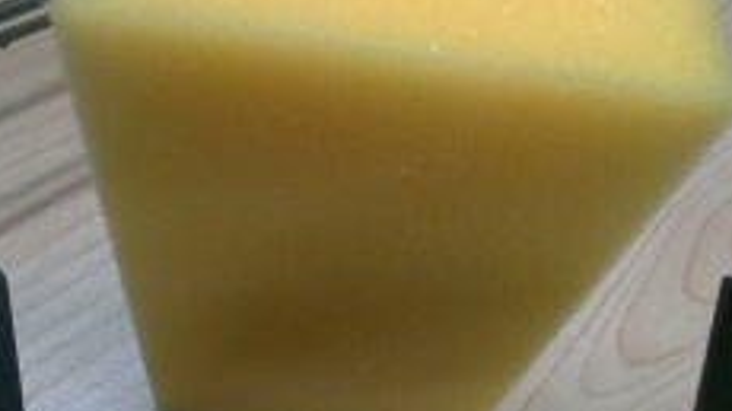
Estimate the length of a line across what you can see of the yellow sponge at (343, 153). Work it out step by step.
True size: about 6.6 cm
Edge pixels: (82, 124), (674, 190)
Apparent size = sqrt((674 - 82)^2 + (190 - 124)^2) = 596 px
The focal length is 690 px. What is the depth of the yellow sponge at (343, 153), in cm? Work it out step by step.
Distance from the camera = focal length * true size / apparent size = 690 * 6.6 / 596 = 7.6 cm
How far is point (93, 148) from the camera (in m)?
0.080
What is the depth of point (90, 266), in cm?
17.6
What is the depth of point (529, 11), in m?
0.070
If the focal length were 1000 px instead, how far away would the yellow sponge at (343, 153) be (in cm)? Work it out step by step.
Distance from the camera = focal length * true size / apparent size = 1000 * 6.6 / 596 = 11.1 cm
